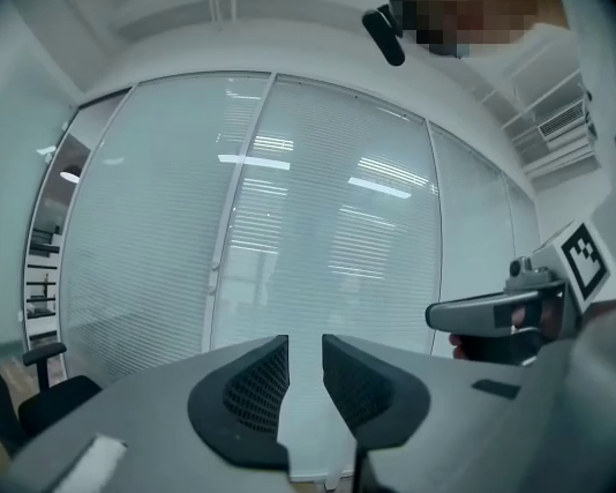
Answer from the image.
Tell which is farther away: pixel (443,155) or pixel (193,294).
pixel (443,155)
Next, the distance between pixel (209,245) and pixel (443,155). Roughly is fine.
about 150 centimeters
I want to know how far pixel (209,245) is from the camera. Roughly is fine.
about 65 centimeters
